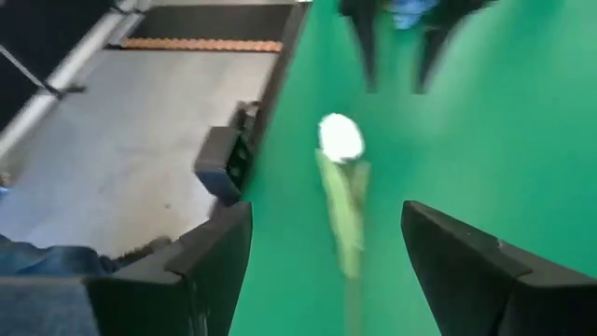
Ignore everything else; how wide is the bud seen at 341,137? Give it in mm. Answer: around 40 mm
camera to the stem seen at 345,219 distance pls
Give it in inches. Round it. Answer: around 10 in
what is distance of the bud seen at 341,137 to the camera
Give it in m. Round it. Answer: around 0.27 m
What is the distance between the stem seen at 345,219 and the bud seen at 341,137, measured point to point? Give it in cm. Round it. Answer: around 7 cm
